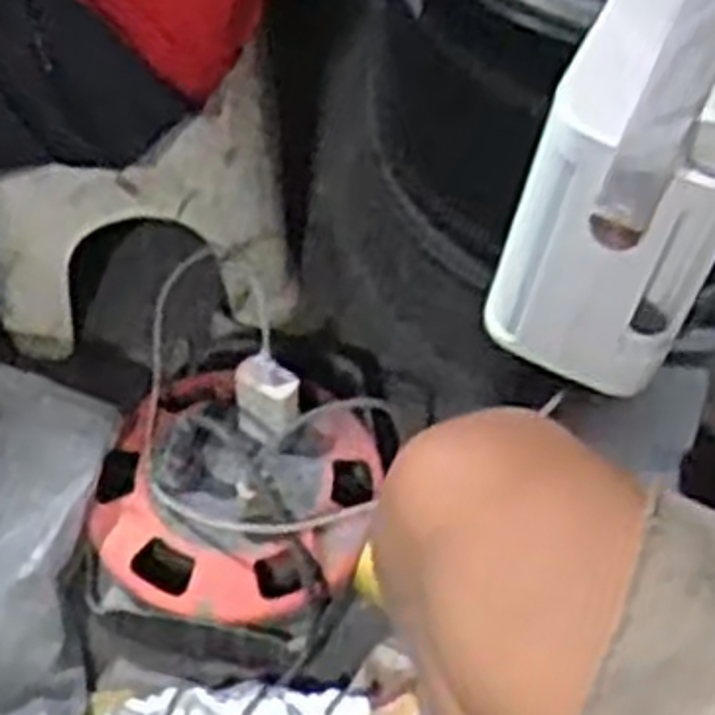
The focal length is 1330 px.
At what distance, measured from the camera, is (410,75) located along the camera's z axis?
1034 mm

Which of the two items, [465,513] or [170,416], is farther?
[170,416]

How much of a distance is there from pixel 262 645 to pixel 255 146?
0.350 metres

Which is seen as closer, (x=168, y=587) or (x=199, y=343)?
(x=168, y=587)

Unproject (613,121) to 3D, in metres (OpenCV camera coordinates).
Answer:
(0.113, -0.104, 0.595)

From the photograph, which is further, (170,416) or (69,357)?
(69,357)

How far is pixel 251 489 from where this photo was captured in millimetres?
835

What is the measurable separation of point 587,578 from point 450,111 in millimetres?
585

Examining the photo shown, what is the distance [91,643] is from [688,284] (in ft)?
1.607

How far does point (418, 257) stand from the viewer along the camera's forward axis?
1.094 metres

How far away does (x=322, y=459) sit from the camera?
2.979ft

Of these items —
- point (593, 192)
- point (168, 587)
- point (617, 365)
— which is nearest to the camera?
point (593, 192)

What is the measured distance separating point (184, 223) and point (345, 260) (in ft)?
0.485

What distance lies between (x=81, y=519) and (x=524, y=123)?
0.421m

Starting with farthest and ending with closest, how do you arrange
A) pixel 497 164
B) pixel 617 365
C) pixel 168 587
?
pixel 497 164, pixel 168 587, pixel 617 365

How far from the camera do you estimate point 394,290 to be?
1.079 meters

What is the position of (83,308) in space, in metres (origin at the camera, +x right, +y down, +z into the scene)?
(-0.209, -0.037, 1.031)

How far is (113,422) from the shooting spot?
34.22 inches

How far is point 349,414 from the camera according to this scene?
0.888 meters

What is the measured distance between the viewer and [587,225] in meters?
0.606

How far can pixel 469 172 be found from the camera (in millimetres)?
1086

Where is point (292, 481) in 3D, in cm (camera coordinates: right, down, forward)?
(-4.5, 8.6, 91.5)

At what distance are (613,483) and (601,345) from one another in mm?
113
